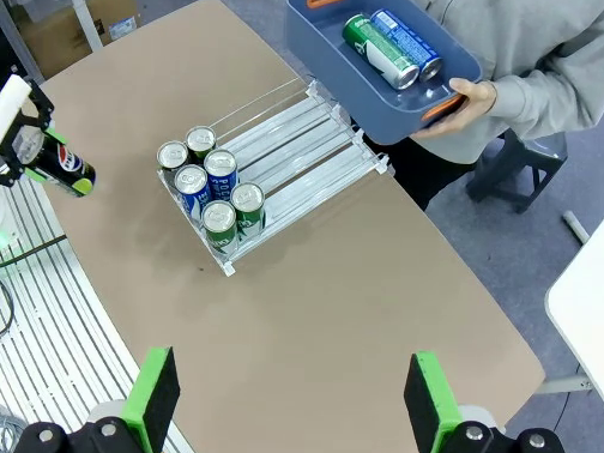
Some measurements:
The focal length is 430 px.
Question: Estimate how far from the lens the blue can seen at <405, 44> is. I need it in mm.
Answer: Approximately 631 mm.

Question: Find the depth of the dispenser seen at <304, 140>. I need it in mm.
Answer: 857 mm from the camera.

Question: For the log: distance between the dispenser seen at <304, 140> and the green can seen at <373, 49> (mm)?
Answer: About 267 mm, straight-line.

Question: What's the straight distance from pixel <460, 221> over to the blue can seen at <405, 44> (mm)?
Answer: Straight line: 1356 mm.

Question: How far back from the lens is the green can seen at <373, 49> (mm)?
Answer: 637 mm, roughly.

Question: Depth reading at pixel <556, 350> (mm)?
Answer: Pixel <556, 350> sits about 1657 mm away.

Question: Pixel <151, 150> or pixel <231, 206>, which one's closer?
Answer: Pixel <231, 206>.

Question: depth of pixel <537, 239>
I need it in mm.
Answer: That's 1850 mm.

